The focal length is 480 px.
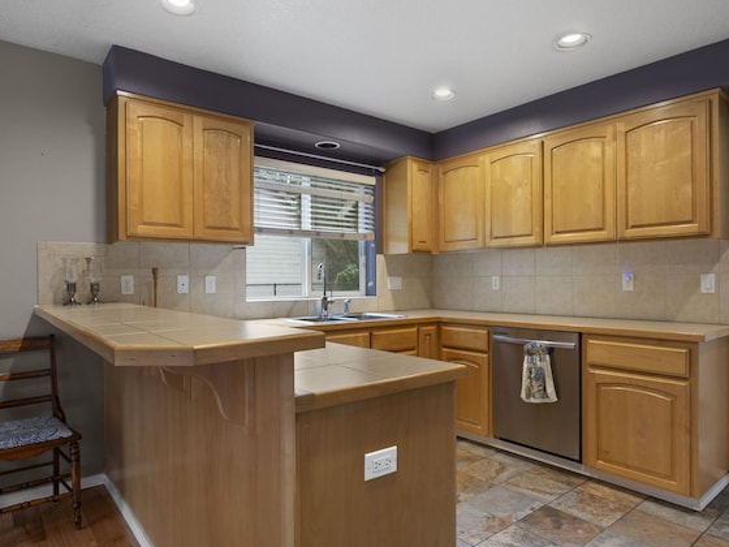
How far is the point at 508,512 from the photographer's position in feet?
7.87

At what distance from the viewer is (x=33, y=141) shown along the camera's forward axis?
2.55 meters

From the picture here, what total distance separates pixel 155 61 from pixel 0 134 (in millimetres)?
874

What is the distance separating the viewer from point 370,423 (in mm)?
1211

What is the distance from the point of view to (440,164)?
13.5 ft

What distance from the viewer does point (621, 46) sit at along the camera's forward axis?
102 inches

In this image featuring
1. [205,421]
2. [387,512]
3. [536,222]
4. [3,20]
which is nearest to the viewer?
[387,512]

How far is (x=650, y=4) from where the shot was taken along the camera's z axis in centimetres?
219

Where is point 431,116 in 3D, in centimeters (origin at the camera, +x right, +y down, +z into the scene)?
(52, -123, 372)

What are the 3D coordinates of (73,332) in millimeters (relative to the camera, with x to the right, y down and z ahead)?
(-862, 175, 1410)

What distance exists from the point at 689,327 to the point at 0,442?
3469 mm

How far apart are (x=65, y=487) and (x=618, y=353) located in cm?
314

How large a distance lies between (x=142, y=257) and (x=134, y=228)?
1.22ft

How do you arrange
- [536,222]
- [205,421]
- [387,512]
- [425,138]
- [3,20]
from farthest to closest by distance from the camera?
[425,138] > [536,222] > [3,20] > [205,421] > [387,512]

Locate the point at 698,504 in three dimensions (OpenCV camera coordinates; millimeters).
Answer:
(1680, 1162, 2396)

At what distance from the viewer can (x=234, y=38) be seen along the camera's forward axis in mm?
2461

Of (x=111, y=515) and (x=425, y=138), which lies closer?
(x=111, y=515)

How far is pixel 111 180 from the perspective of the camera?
270cm

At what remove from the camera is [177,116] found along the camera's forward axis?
2710 mm

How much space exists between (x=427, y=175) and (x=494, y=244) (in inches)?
35.0

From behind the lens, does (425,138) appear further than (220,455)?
Yes

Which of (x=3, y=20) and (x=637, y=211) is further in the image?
(x=637, y=211)

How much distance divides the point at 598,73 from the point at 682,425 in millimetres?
2069
